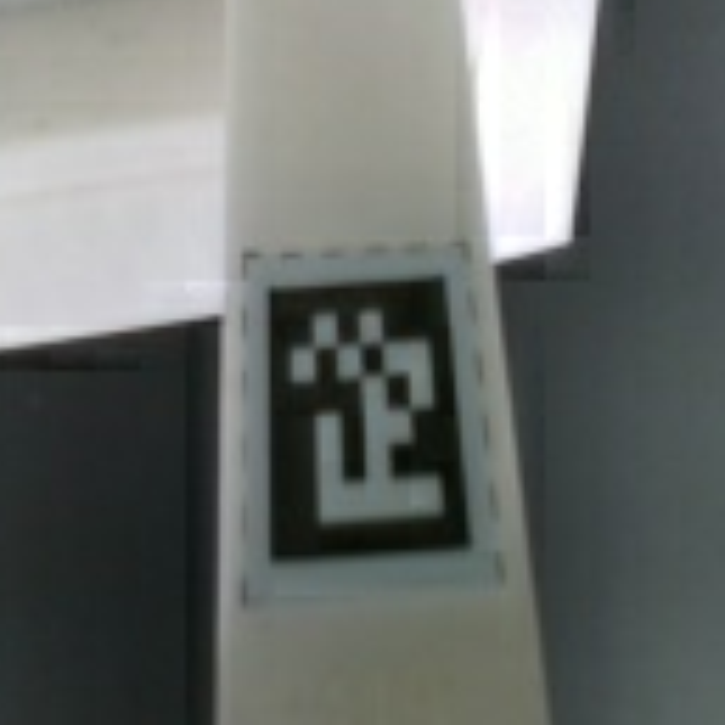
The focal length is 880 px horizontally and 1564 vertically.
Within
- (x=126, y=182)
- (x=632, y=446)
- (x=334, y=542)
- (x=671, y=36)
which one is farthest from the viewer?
(x=632, y=446)

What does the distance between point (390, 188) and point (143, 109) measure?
0.09 meters

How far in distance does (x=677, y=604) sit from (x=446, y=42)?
0.22 meters

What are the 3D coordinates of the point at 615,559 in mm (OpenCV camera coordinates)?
(77, 34, 272)

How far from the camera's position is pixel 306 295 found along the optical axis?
8.5 cm

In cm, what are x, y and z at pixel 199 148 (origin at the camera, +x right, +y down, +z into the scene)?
(-3.1, -2.3, 16.6)

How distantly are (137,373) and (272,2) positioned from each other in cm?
13.9

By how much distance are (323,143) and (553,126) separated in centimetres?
9.0

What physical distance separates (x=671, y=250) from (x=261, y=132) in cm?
16.0

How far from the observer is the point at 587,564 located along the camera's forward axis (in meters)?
0.27

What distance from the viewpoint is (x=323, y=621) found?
0.08 m

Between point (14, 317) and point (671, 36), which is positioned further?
point (671, 36)

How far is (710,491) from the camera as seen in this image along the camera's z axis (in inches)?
10.40

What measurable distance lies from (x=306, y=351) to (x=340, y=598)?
0.01 metres

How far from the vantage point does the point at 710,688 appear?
1.001ft

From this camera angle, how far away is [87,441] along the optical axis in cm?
23.3

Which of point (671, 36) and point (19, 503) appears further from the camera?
point (19, 503)

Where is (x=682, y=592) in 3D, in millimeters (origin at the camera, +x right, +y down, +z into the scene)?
(101, 41, 283)

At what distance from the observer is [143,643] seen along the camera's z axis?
0.27m

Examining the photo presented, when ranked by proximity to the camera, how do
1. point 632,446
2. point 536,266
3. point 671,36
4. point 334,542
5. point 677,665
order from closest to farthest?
point 334,542
point 671,36
point 536,266
point 632,446
point 677,665

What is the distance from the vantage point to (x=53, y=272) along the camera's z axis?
0.573 ft

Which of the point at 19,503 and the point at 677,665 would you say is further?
the point at 677,665

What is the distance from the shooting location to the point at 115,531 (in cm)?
24.9
